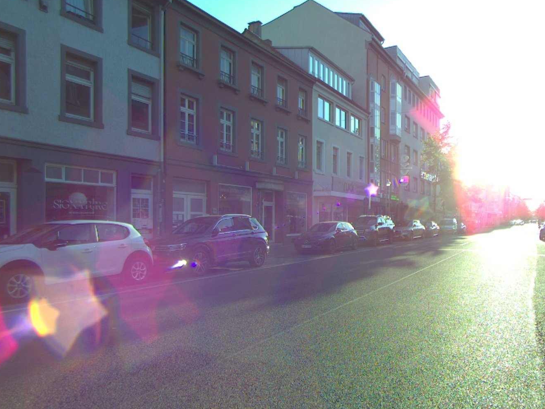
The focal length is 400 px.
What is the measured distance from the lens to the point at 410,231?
29.2 meters

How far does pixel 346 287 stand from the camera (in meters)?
8.18

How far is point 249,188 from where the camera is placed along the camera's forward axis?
67.5 feet

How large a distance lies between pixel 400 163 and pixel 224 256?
1292 inches

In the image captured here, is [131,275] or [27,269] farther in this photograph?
[131,275]

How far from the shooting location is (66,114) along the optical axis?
13.1 metres

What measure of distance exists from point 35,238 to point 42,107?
583cm

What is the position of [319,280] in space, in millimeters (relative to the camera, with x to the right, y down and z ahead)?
(1110, 1694, 9341)

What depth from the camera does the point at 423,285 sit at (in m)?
8.42

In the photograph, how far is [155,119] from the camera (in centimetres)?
1566

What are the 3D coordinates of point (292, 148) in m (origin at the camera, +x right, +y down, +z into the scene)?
(1.20, -3.17, 24.03)

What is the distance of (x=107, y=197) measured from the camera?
1448 centimetres

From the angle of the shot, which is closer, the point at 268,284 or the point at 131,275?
the point at 268,284

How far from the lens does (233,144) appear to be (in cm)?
1958

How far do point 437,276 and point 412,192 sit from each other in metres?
38.7

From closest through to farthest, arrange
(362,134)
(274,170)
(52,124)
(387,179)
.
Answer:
(52,124) → (274,170) → (362,134) → (387,179)

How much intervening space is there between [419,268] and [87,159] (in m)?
10.8

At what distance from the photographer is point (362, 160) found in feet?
109

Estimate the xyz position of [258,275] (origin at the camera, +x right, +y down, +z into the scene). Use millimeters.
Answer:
(-334, 1755, 10360)

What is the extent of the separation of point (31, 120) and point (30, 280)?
19.9 ft

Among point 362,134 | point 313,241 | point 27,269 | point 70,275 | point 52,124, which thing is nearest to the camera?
point 27,269

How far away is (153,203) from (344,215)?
19403 mm

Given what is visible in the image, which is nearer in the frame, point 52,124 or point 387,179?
point 52,124
